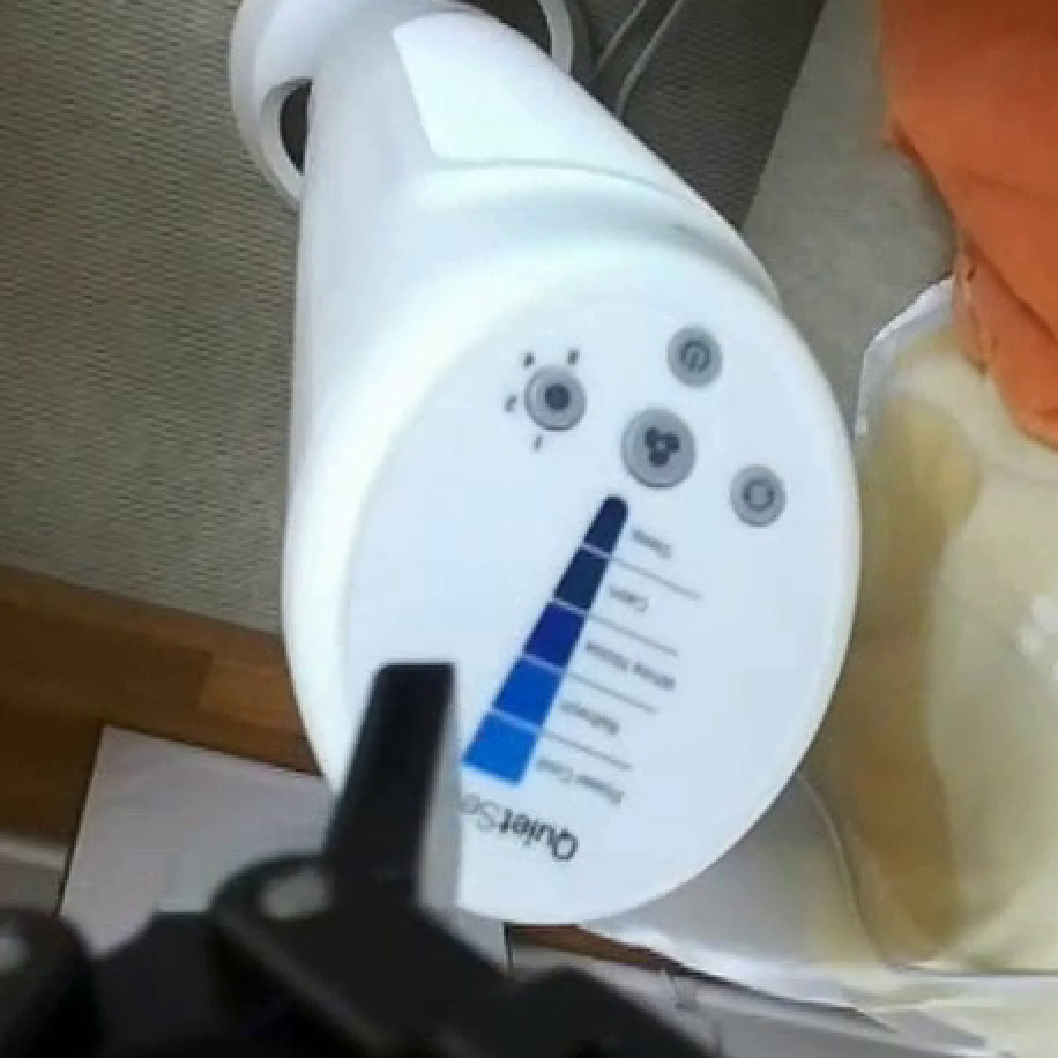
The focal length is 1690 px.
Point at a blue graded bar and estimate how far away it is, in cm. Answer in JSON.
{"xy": [527, 696], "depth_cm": 33.3}
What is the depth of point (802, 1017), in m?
1.62
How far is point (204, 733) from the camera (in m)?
1.40
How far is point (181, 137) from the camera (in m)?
1.22
